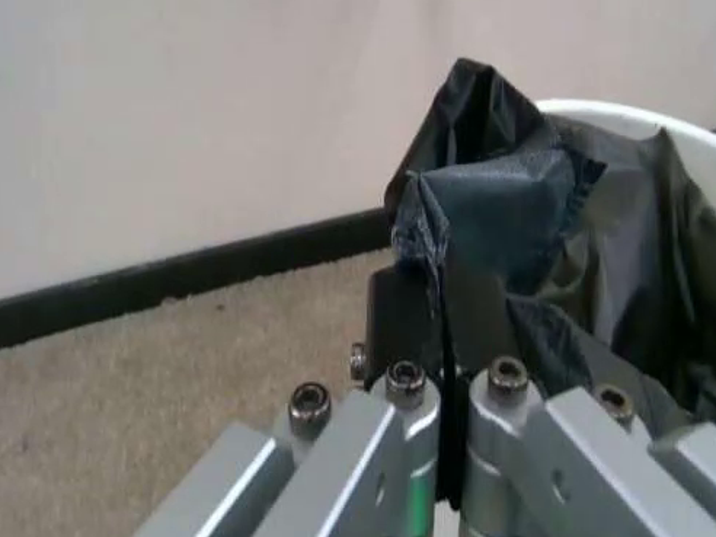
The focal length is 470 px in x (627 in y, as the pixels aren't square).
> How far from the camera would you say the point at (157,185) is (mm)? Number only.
583
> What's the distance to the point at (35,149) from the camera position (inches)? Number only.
20.9
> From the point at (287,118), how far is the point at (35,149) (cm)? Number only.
27.5
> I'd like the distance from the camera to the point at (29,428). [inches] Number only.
21.9
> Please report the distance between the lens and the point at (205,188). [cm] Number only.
59.8
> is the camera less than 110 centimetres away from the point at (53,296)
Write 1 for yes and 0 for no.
1
